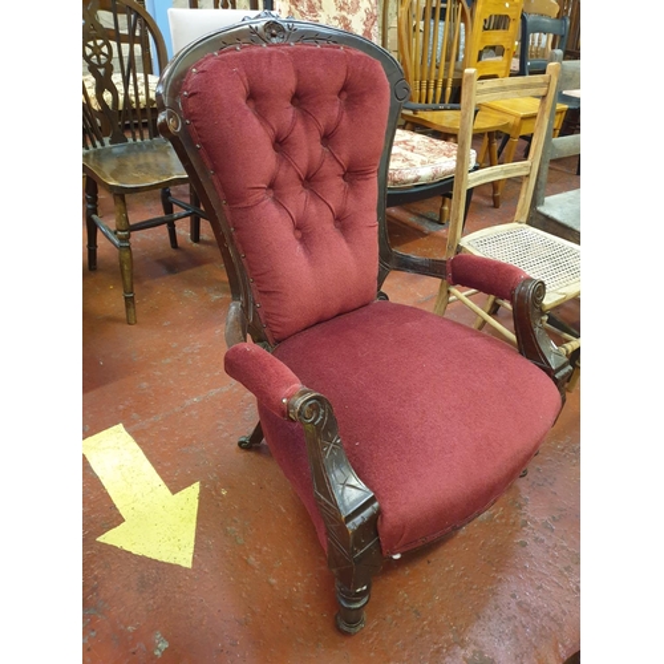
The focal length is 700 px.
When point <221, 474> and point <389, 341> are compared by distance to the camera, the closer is point <389, 341>.
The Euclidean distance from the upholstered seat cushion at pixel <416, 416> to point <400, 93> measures 2.1 feet.
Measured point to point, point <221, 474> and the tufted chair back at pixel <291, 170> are 2.3 feet apart.
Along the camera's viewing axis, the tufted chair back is 4.2 feet out.
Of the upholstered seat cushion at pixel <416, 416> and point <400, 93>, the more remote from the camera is point <400, 93>.
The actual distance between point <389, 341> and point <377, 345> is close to 0.1 feet.
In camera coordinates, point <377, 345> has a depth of 4.3 feet.
